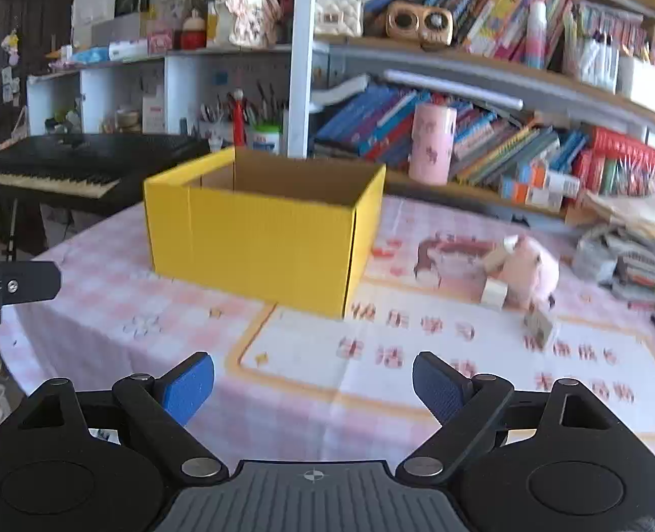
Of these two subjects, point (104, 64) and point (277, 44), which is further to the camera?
point (104, 64)

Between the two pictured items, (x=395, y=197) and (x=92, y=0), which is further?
(x=92, y=0)

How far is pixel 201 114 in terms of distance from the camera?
3.339ft

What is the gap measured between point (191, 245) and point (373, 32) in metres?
0.622

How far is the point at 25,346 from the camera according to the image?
0.421 metres

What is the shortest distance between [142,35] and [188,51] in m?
0.399

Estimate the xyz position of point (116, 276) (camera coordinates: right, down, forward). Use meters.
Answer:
(-0.258, 0.013, 0.412)

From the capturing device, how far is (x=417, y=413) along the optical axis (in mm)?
280

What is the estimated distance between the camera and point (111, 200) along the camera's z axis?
0.629 metres

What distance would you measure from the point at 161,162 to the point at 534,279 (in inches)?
29.40

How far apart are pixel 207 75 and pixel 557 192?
1.026 metres

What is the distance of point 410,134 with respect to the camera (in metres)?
0.794

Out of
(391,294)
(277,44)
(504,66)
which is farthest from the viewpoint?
(277,44)

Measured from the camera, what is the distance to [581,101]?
66.3 centimetres

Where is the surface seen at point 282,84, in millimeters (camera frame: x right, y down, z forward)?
(-123, -517, 988)

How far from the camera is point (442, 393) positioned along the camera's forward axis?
10.6 cm

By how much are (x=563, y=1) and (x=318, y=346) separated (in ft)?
2.815

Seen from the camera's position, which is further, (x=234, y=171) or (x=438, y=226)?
(x=438, y=226)

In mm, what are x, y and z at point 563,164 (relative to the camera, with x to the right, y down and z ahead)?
(535, -228, 713)

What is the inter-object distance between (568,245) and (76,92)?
177.2cm

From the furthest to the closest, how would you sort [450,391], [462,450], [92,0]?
[92,0] → [450,391] → [462,450]

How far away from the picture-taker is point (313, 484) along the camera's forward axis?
52mm

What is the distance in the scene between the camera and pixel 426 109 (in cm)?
69.7
